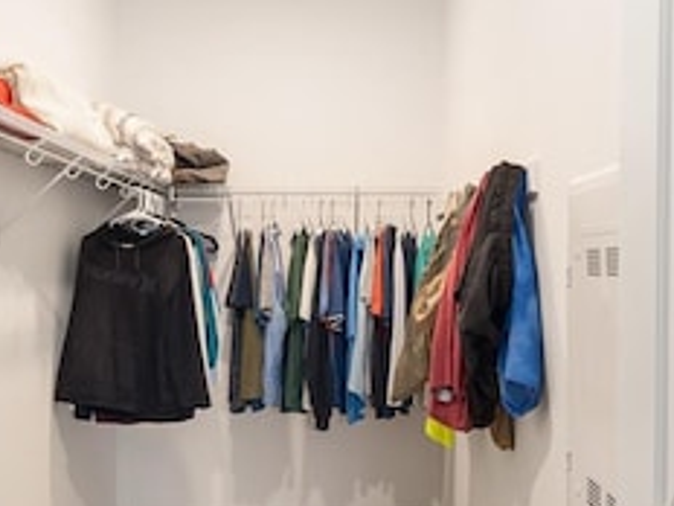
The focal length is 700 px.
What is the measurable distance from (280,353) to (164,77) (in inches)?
59.5

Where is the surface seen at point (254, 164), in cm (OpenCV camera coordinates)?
(-41, -43, 354)

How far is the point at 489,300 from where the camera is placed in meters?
1.77

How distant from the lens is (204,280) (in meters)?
3.15

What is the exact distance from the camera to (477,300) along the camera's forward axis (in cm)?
178

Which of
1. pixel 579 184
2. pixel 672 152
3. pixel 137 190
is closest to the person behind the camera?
pixel 672 152

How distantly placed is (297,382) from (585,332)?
188 centimetres

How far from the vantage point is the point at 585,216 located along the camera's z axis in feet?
4.78

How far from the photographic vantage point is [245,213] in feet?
11.5

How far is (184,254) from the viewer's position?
2.95 meters

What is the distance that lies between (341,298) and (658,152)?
236 centimetres

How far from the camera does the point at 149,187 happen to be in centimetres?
309

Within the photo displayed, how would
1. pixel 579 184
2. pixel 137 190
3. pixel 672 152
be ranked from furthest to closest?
pixel 137 190 → pixel 579 184 → pixel 672 152

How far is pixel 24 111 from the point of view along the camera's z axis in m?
2.06

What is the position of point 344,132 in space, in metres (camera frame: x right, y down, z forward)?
(0.04, -0.59, 3.53)

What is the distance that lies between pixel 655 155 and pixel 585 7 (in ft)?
2.67

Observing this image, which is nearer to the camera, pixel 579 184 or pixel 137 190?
pixel 579 184

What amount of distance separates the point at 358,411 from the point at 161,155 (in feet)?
4.61

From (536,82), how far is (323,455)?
88.4 inches

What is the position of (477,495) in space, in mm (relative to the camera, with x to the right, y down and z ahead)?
(525, 905, 2544)

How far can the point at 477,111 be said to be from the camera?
261 centimetres

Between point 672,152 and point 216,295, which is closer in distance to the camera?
point 672,152
